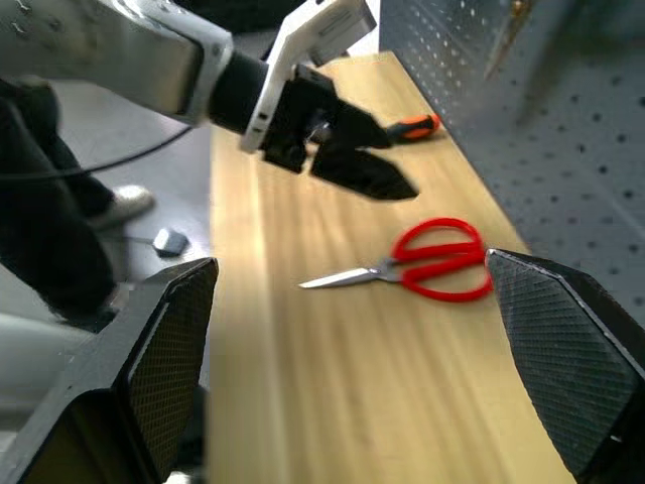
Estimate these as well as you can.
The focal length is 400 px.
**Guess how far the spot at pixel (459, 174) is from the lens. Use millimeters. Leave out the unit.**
414

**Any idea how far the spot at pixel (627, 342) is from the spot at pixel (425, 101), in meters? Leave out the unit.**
0.504

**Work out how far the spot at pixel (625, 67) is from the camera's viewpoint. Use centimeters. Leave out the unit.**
22.6

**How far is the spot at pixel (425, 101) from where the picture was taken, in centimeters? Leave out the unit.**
51.5

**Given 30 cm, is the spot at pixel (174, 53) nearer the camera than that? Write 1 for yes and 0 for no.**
1

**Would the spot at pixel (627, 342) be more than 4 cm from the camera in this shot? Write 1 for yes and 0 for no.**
1

